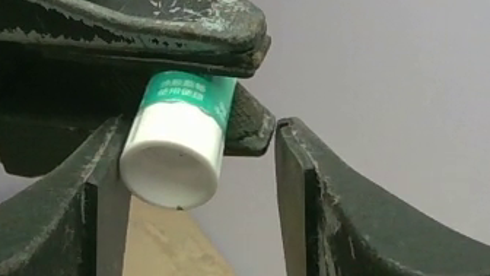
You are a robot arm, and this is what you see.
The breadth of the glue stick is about 0.7 inches.
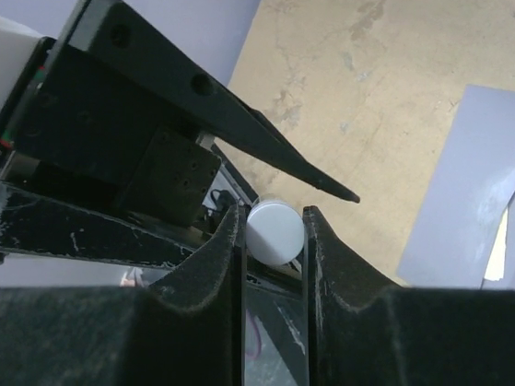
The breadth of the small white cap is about 0.7 inches.
